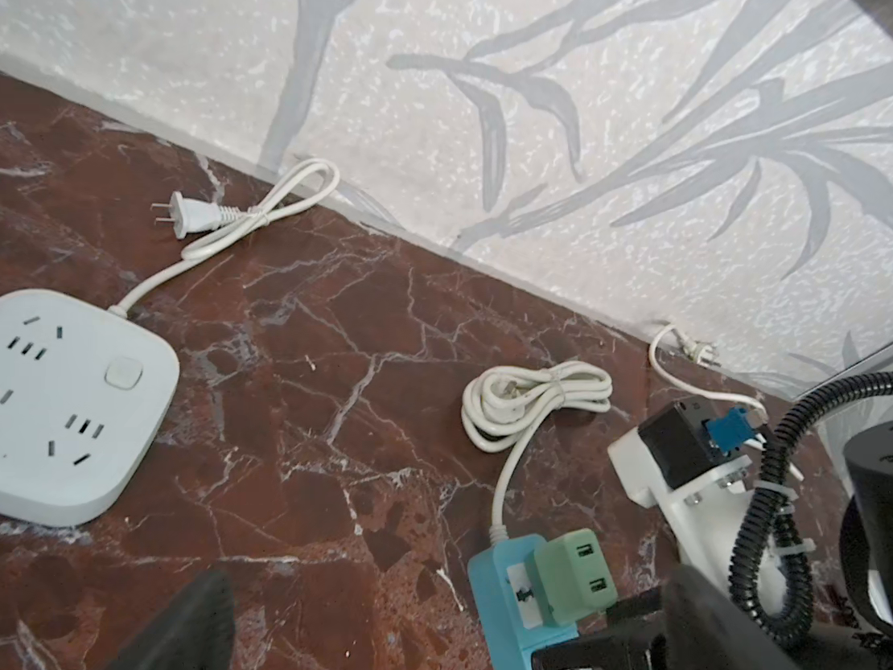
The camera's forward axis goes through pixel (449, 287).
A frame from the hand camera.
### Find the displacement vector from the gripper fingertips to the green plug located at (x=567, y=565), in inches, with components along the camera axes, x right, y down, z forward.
2.8, 4.0, 8.9

